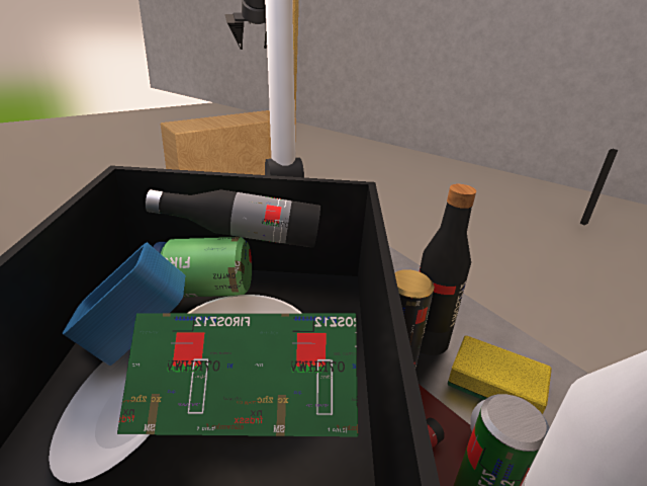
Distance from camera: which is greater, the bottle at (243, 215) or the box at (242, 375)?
The bottle
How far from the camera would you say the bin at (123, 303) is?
Roughly 0.465m
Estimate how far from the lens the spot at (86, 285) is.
Roughly 0.595m
